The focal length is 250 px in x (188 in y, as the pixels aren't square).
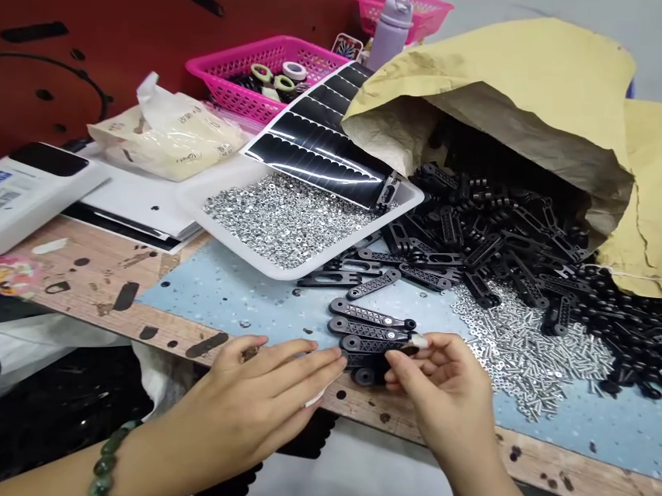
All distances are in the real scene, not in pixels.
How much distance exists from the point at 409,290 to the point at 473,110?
305mm

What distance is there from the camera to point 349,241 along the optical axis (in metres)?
0.285

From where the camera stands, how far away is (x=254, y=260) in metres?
0.244

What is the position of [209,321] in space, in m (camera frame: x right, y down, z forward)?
(-0.116, 0.095, 0.261)

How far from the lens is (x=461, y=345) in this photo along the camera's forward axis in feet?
0.605

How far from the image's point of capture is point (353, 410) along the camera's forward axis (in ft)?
0.739

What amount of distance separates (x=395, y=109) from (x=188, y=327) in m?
0.448

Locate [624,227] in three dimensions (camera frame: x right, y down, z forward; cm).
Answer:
(49.7, -4.7, 34.2)

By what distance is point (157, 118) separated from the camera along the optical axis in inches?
12.22

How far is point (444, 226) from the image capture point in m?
0.306

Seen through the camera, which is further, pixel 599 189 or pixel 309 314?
pixel 599 189

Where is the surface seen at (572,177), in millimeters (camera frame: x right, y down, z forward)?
(354, -138, 310)

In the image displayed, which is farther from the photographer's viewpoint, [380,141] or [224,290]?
[380,141]

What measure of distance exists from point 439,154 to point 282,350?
0.468 m

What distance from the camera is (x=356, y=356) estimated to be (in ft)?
0.764

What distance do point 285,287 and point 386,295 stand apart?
4.75 inches

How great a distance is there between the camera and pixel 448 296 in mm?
301

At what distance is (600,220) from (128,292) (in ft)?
1.954

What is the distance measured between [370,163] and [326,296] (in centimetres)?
25.0

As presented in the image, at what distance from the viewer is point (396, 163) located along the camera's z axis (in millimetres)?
324
